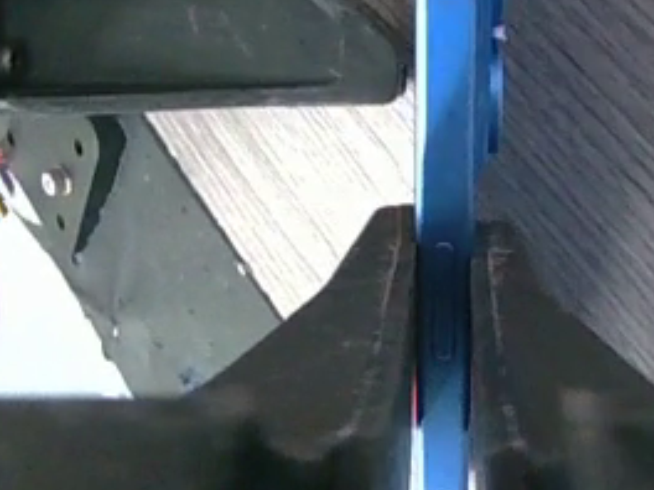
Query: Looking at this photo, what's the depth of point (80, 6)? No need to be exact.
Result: About 180 mm from the camera.
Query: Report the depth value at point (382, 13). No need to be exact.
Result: Roughly 202 mm.
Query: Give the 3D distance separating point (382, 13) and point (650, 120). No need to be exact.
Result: roughly 68 mm
